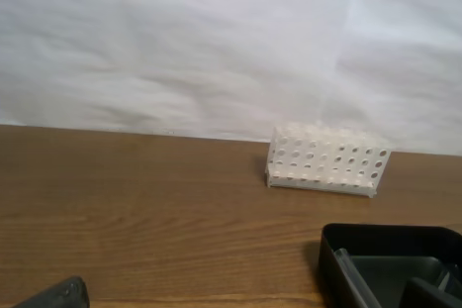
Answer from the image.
Teleop here, how wide is the rack so I can set the jaws? A rough figure will do. Tell me briefly. Something like 10 cm.
Depth reading at the rack? A rough figure will do. Tell me briefly. Depth: 49 cm.
What's the overall length of the rack? A rough figure will do. Tell me briefly. Around 19 cm long.
What distance is the tray from the camera at? A rough figure will do. Tell me briefly. Somewhere near 33 cm.
